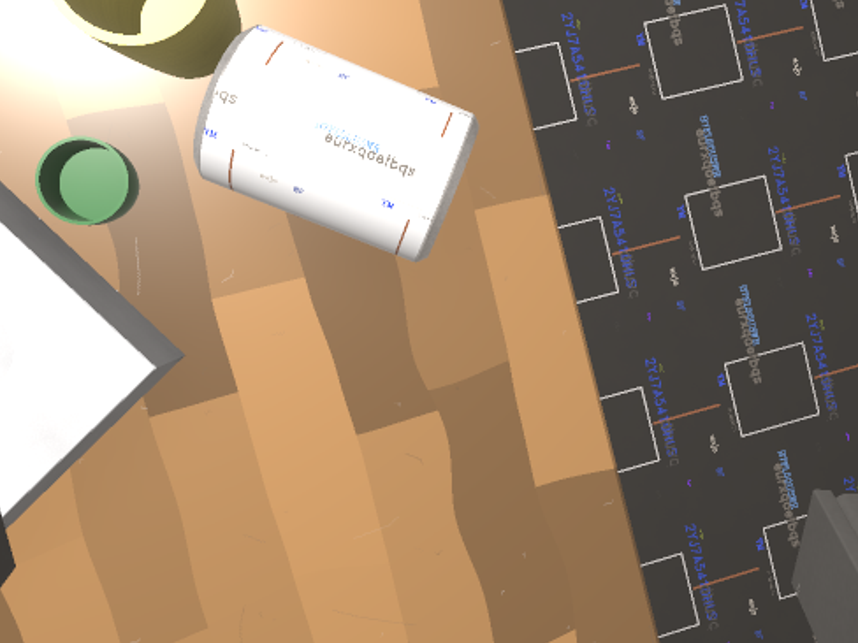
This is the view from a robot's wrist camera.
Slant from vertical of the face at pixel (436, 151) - 74 deg
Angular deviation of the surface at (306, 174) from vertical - 58 deg
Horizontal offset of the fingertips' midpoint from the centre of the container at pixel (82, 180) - 6 inches
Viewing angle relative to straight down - 5 deg
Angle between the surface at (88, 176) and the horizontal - 0 deg
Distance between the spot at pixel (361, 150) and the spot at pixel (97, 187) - 6 inches
